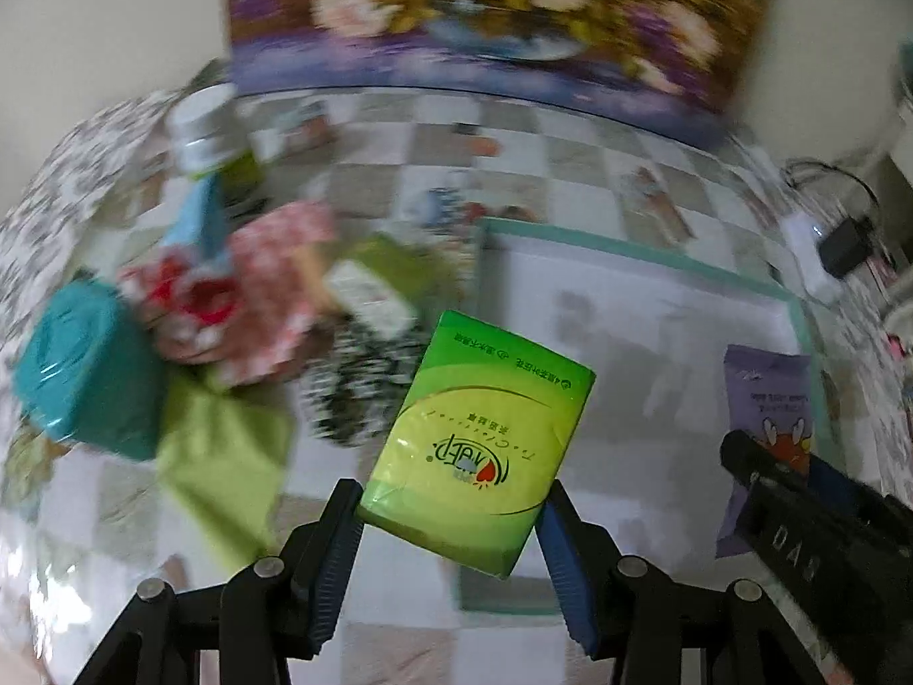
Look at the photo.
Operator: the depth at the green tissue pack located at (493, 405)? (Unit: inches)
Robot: 4.5 in
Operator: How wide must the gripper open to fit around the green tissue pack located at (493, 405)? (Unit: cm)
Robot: 4.7 cm
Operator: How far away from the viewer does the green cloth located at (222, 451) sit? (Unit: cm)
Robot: 20.6 cm
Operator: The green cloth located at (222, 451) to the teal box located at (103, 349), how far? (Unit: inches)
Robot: 3.6 in
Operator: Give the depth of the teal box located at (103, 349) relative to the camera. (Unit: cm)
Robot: 14.1 cm
